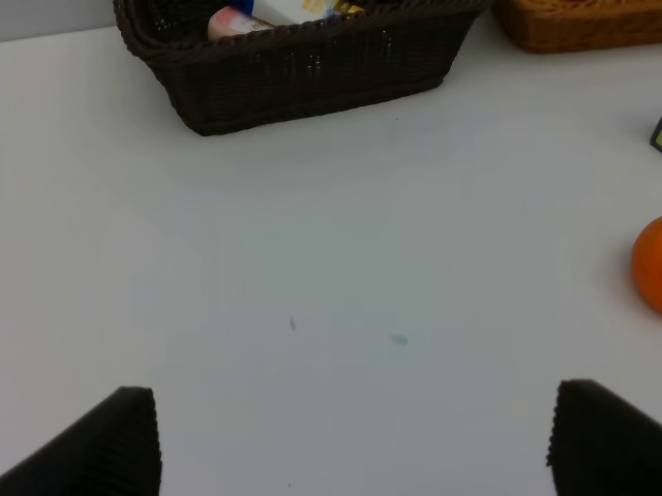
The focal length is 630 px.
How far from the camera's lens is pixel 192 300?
0.439 meters

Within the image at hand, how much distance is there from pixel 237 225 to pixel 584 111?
32.4 cm

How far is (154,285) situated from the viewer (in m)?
0.446

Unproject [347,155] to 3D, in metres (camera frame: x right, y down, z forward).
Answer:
(0.014, -0.075, 0.525)

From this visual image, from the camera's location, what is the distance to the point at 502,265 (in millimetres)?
461

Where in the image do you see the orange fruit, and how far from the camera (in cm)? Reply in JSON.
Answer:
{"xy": [650, 262], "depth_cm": 41.8}

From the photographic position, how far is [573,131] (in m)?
0.545

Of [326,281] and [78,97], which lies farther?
[78,97]

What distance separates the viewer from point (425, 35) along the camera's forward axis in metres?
0.507

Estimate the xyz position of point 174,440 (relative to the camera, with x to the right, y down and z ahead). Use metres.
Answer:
(-0.093, 0.118, 0.380)

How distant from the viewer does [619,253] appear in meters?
0.470

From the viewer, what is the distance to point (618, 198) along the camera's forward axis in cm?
50.1

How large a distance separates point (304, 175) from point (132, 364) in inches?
7.85

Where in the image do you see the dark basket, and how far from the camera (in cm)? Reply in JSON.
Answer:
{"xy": [299, 78], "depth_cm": 50.3}

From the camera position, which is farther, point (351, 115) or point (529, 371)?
point (351, 115)

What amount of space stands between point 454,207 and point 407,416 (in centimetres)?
17.8

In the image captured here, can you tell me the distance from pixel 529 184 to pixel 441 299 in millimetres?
137

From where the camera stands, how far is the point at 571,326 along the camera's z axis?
0.433m

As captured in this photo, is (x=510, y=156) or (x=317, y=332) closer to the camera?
(x=317, y=332)
